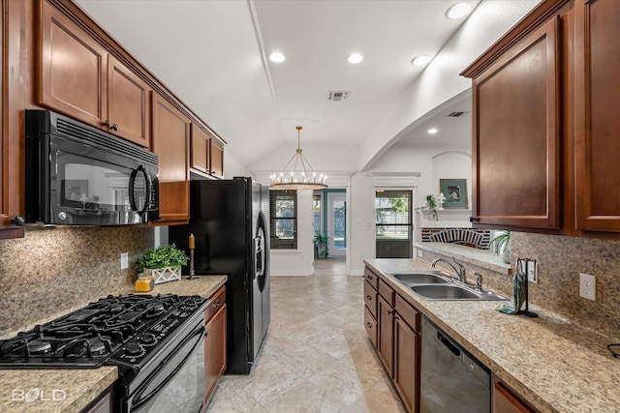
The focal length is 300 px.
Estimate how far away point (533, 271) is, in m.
1.781
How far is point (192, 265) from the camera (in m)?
2.556
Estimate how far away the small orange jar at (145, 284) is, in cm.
212.5
